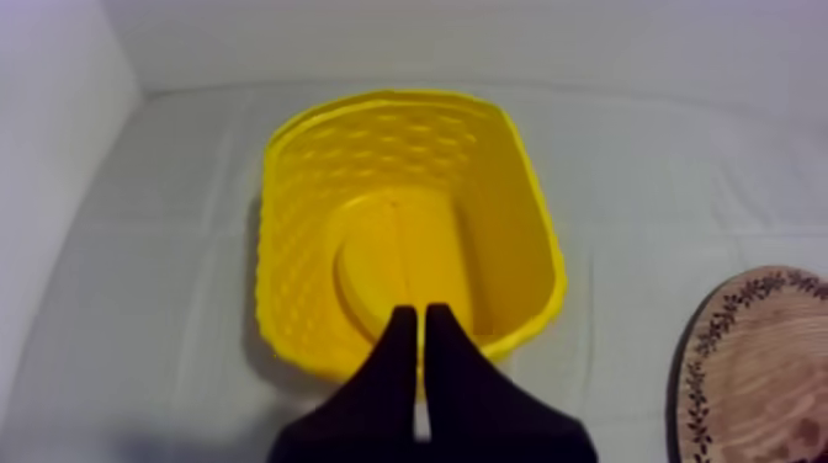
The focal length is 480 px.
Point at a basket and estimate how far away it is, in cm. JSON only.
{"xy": [407, 222], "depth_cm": 44.6}
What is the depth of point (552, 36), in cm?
52.0
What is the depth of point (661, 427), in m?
0.332
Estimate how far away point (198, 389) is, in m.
0.358
